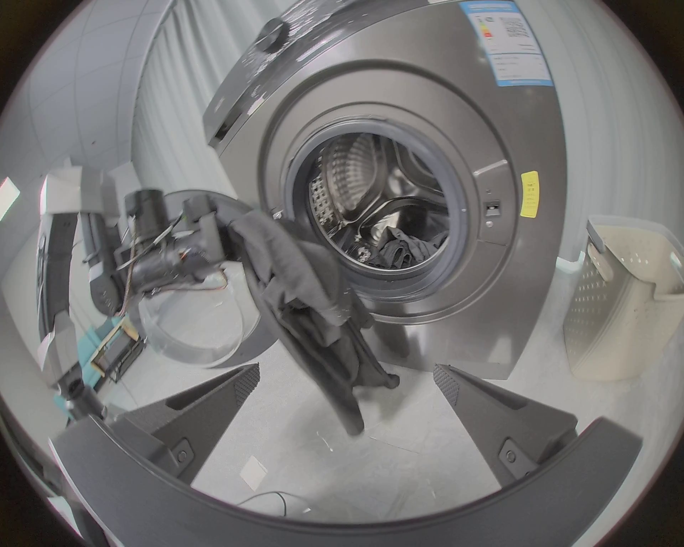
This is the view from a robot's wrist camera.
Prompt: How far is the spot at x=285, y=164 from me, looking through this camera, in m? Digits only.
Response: 0.288

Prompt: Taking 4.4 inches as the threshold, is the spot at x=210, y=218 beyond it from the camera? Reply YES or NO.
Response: YES

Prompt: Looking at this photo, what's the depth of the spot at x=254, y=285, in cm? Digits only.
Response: 18.6

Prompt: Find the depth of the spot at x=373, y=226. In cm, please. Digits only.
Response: 62.1

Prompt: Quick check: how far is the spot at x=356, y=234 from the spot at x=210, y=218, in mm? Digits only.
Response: 536

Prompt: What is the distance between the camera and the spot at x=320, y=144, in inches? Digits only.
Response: 9.3

